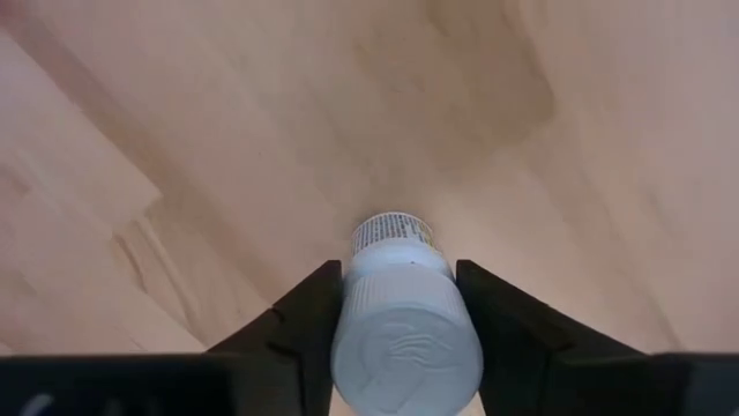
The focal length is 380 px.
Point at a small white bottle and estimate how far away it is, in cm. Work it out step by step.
Pixel: (407, 354)
Edges: (342, 314), (468, 314)
Size in pixels = 468 - 342 = 126 px
Actual size ≈ 2.7 cm
Depth = focal length * actual size / size in pixels = 380 * 2.7 / 126 = 8.1 cm
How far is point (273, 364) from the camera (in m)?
0.050
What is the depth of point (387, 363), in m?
0.078
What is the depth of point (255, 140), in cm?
13.8
